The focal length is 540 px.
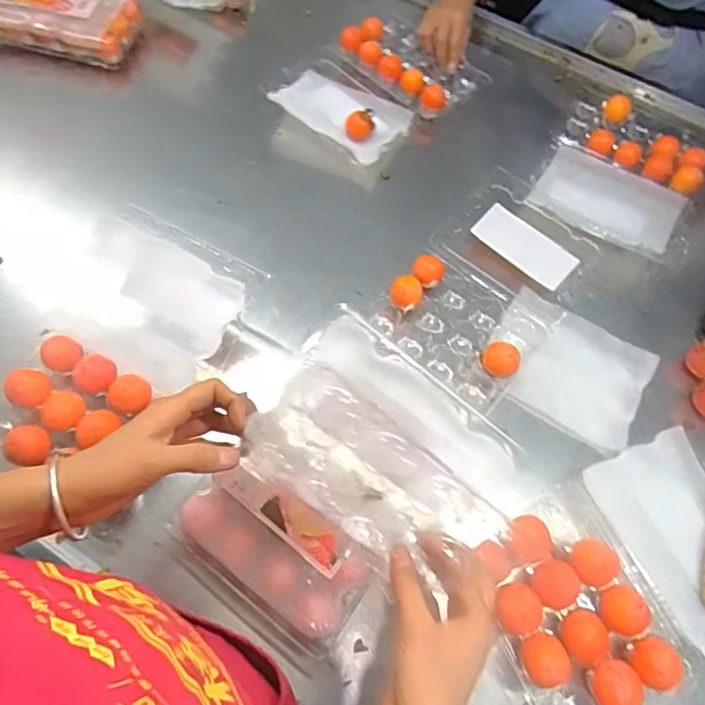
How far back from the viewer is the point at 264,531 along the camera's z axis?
0.518m

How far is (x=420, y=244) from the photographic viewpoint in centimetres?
71.3

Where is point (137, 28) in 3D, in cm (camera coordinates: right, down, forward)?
(-35.3, -53.3, 86.9)

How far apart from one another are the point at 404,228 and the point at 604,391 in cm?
33.3

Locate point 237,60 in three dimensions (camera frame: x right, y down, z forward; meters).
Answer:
(-0.195, -0.497, 0.900)

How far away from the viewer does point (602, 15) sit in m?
0.885

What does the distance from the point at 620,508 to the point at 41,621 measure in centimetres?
53.4

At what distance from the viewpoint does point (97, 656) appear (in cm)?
23.3

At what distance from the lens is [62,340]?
1.959 ft

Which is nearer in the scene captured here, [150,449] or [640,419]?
[150,449]

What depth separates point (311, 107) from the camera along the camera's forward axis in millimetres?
849

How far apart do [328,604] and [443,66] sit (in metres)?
0.821

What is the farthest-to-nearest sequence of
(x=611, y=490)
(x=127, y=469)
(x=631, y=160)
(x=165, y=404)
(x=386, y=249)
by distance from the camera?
1. (x=631, y=160)
2. (x=386, y=249)
3. (x=611, y=490)
4. (x=165, y=404)
5. (x=127, y=469)

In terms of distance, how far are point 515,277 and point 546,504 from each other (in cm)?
29.4

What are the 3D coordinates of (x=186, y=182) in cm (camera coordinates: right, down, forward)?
(-23.7, -24.3, 76.3)

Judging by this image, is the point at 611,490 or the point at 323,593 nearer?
the point at 323,593

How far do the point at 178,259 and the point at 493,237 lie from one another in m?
0.413

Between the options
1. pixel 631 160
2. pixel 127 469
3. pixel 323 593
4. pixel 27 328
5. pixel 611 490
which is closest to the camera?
pixel 127 469

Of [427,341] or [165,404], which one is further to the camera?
[427,341]

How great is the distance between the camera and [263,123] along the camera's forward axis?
0.819 m

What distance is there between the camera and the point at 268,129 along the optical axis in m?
0.823

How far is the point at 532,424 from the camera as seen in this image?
25.60 inches

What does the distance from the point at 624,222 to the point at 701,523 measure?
0.408 meters
